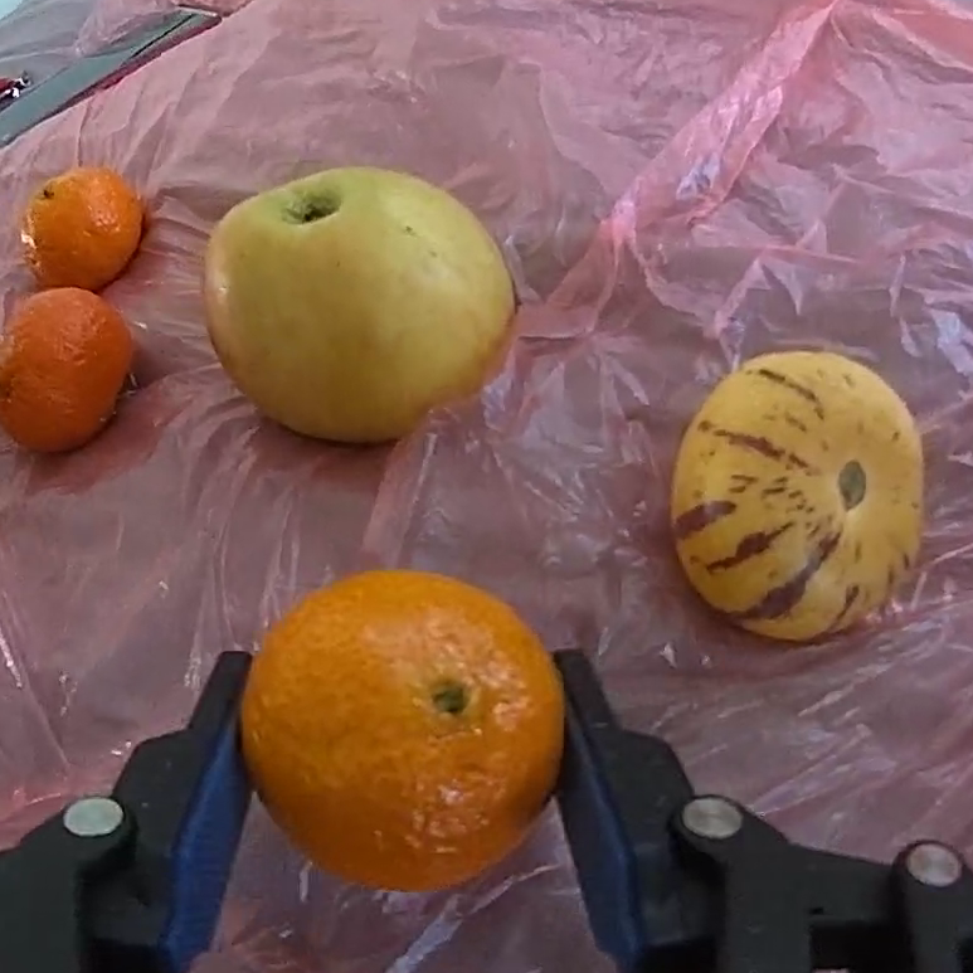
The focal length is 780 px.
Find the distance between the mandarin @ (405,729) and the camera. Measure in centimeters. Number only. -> 9.2
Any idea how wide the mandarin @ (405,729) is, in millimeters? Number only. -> 43
